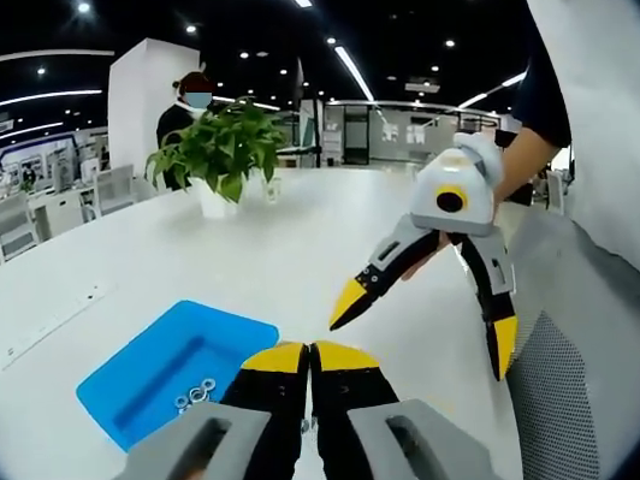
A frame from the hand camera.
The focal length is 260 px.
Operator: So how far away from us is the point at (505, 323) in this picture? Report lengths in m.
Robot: 0.150 m.
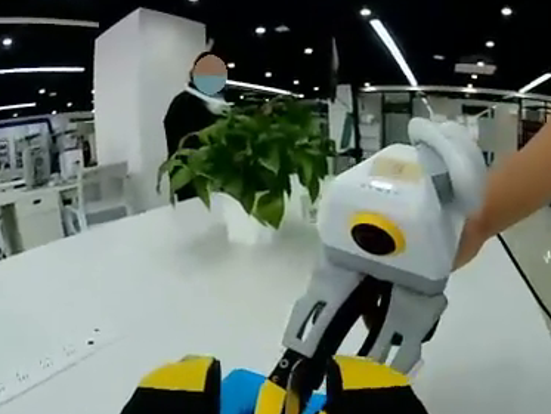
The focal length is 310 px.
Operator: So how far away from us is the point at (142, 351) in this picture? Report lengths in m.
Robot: 0.340 m.
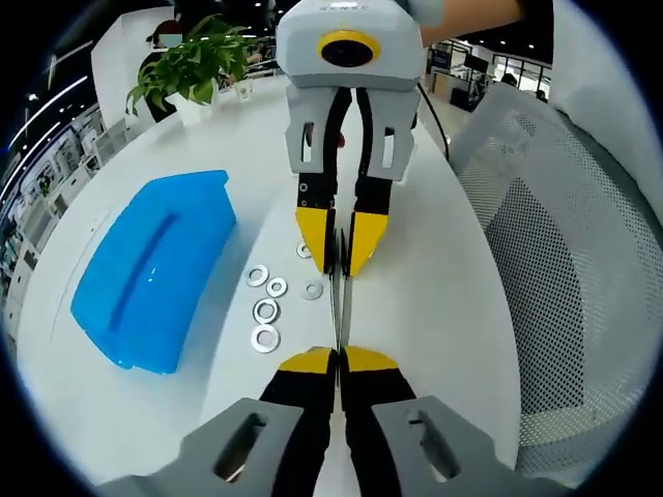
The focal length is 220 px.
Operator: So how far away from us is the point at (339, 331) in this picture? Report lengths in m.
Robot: 0.130 m.
